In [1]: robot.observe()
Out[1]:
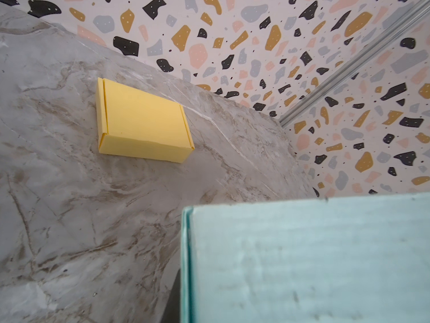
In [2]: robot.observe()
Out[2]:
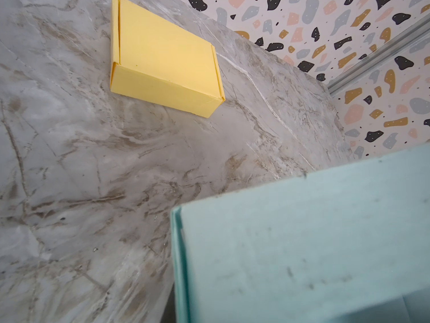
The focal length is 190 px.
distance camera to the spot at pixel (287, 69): 57cm.
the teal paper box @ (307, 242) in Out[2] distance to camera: 6cm.
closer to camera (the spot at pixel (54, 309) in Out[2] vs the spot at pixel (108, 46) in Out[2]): The spot at pixel (54, 309) in Out[2].
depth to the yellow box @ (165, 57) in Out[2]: 24cm.
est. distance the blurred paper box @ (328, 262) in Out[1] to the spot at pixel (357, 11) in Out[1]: 74cm.
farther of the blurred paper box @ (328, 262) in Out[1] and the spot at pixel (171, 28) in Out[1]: The spot at pixel (171, 28) in Out[1].
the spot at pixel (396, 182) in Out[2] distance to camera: 8cm.
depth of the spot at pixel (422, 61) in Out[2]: 61cm.
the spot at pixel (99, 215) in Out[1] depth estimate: 23cm.
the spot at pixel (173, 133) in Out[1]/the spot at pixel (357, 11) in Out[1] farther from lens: The spot at pixel (357, 11) in Out[1].
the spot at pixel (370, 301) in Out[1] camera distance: 6cm.
